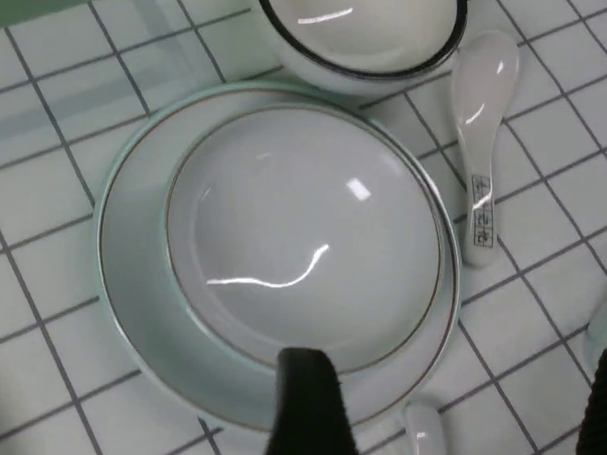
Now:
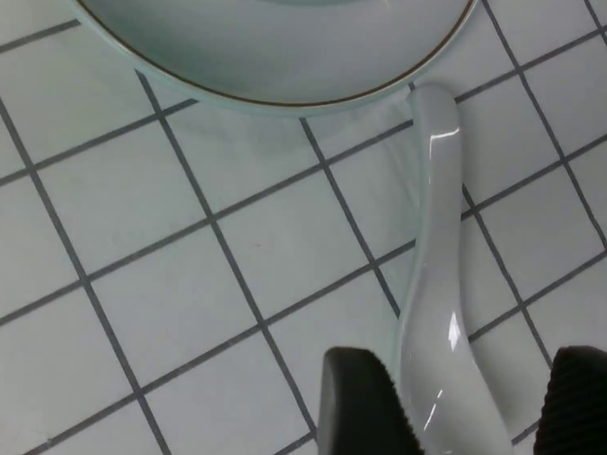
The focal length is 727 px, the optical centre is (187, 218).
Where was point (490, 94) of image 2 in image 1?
[469, 403]
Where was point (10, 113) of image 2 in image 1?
[98, 446]
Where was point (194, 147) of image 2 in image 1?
out of view
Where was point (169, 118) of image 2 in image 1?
[215, 437]
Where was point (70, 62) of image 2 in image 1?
[141, 403]
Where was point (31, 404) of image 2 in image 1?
out of view
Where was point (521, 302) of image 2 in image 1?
out of view
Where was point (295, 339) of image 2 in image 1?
out of view
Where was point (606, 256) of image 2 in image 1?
out of view
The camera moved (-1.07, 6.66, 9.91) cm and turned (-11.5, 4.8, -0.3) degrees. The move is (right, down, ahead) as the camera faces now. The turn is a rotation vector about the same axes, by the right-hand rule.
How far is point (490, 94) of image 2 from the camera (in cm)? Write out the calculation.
Match in image 1: (469, 403)
Lens distortion: small
Corrected for the turn = (469, 403) rotated by (11.5, -4.8, 0.3) degrees = (393, 251)
Shift in y = 251 - 94 = 157 px
Pixels from centre = 251 - 218 = 33 px
Depth = (focal length · move down - pixels from centre · move ahead) / shift = (727 · 6.66 - 33 · 9.91) / 157 = (4841.82 - 327.03) / 157 = 4514.79 / 157 = 28.8 cm
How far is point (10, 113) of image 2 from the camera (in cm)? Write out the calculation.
Match in image 1: (98, 446)
Lens distortion: small
Corrected for the turn = (98, 446) rotated by (11.5, -4.8, 0.3) degrees = (39, 295)
Shift in y = 295 - 113 = 182 px
Pixels from centre = 295 - 218 = 77 px
Depth = (focal length · move down - pixels from centre · move ahead) / shift = (727 · 6.66 - 77 · 9.91) / 182 = (4841.82 - 763.07) / 182 = 4078.75 / 182 = 22.4 cm
